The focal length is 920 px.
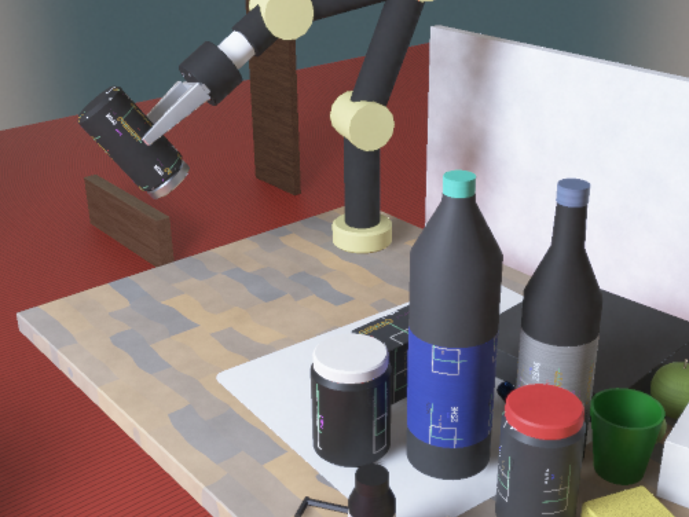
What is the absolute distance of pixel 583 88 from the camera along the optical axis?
138.6cm

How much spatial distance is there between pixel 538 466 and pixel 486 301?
6.08 inches

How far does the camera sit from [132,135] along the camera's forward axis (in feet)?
3.997

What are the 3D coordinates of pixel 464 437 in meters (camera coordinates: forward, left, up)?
(0.909, -0.118, -0.177)

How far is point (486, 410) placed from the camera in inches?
35.85

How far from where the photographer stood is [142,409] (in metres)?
1.052

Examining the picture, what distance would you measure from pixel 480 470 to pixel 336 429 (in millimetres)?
155

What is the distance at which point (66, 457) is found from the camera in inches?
98.21

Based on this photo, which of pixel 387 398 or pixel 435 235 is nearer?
pixel 435 235

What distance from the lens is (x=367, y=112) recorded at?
132.5 centimetres

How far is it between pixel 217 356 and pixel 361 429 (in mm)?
290

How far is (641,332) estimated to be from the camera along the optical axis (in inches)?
43.81

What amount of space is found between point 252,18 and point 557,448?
75.6 cm

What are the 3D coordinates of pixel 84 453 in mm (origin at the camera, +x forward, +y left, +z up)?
(2509, 704, -527)

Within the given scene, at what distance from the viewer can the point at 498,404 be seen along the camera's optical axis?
3.437 feet

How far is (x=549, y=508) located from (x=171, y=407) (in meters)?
0.447

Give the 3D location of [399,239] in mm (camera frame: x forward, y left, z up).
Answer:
(1462, -88, 30)

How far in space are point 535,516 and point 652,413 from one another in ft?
0.597

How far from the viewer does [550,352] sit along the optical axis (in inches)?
34.59
